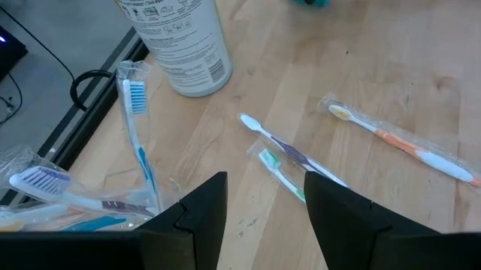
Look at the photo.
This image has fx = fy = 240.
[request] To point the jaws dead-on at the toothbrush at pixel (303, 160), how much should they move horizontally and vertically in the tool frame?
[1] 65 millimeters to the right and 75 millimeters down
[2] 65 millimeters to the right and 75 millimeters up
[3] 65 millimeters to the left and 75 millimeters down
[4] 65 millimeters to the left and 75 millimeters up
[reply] 1
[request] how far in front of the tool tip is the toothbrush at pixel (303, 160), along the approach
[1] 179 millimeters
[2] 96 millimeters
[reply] 1
